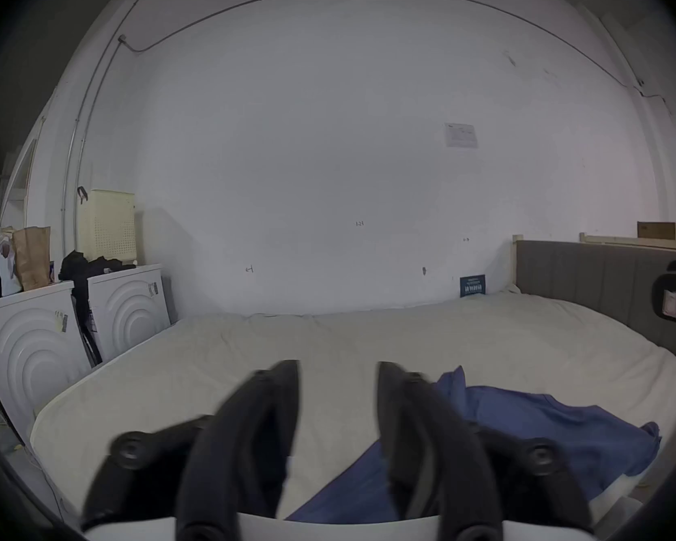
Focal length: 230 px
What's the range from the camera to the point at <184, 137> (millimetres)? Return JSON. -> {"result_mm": 1165}
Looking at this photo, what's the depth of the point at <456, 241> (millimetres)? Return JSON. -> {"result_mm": 1177}
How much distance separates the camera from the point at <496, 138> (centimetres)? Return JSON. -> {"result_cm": 107.3}
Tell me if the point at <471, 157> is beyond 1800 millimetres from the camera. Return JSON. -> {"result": false}
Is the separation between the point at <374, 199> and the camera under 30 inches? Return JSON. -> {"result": false}
